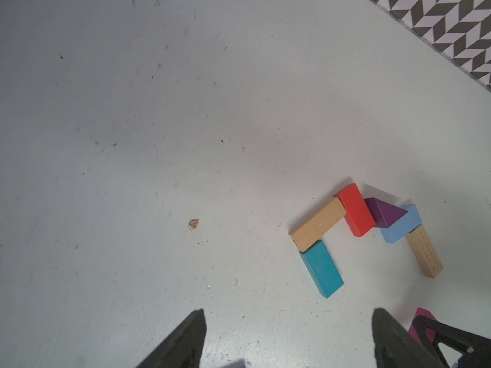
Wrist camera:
(1) Where would you grab the plain tan wooden block at (322, 220), its right or left side, to pull it in toward the middle of the image? Return JSON.
Solution: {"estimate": "left"}
(2) Which half of the frame is the worse place to drop a tool that must not touch the plain tan wooden block at (322, 220), left or right? Return JSON.
Solution: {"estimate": "right"}
